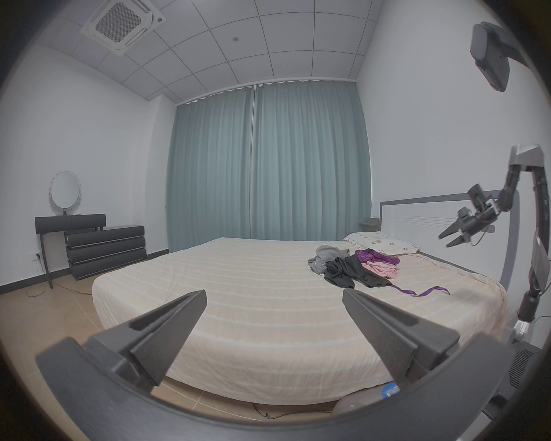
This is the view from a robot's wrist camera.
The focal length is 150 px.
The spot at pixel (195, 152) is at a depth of 2171 millimeters.
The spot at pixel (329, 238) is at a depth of 1953 millimeters.
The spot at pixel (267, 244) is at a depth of 1515 millimeters.
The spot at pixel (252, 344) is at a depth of 310 millimeters.
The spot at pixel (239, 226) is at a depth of 2120 millimeters.
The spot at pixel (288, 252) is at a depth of 1204 millimeters.
